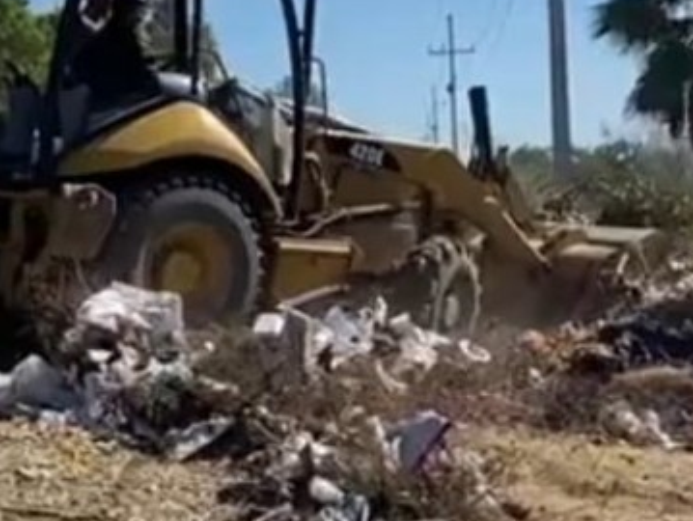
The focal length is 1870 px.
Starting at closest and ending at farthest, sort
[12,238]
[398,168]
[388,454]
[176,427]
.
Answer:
[388,454]
[176,427]
[12,238]
[398,168]

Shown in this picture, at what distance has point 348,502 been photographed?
279 inches

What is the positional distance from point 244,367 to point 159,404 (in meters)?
0.53

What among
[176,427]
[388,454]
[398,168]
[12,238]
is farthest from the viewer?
[398,168]

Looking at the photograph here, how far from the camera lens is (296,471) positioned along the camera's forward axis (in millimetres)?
7560

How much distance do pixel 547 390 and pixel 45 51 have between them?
4.16m

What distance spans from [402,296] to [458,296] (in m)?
0.65

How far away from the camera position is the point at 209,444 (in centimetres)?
857

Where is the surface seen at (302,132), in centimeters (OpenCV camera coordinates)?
(-30, -87, 1265)

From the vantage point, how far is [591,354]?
38.8ft

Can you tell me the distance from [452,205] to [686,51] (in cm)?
1292

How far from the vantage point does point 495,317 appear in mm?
14553

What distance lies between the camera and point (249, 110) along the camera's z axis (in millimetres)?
12574

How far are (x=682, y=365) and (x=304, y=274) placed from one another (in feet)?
8.52

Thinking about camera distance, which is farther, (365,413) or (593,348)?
(593,348)

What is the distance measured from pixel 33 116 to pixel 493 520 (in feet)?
18.2

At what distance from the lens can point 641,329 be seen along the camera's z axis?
40.9 ft

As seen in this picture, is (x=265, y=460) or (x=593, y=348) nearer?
(x=265, y=460)

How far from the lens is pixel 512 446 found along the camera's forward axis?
9080mm

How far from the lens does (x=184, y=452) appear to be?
8.44 metres

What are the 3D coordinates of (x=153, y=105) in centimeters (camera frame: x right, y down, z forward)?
(-120, -97, 1164)

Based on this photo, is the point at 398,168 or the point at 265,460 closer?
the point at 265,460

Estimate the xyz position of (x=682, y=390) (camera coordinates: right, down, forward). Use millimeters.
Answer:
(1924, 748, 11013)
